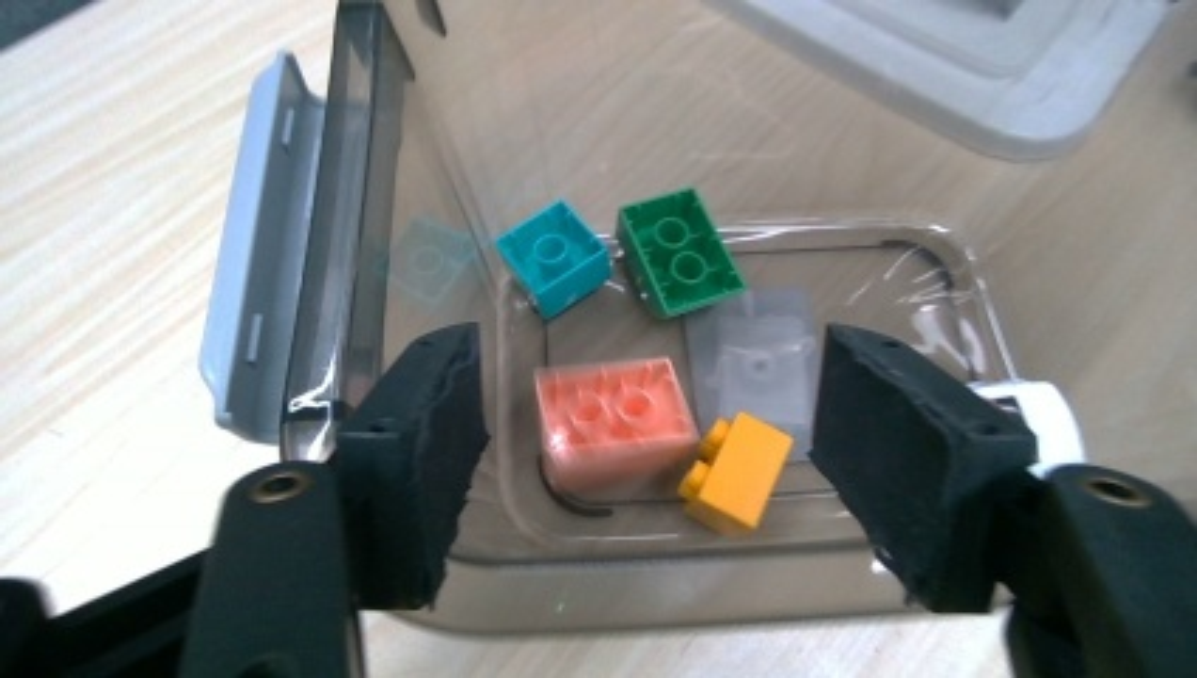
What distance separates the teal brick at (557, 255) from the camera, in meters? 0.236 m.
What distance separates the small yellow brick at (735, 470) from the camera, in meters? 0.189 m.
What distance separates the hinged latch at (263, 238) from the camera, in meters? 0.125 m.
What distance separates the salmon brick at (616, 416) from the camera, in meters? 0.195 m.
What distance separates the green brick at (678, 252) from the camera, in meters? 0.231 m.
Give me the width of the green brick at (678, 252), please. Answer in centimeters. 3.5 cm.
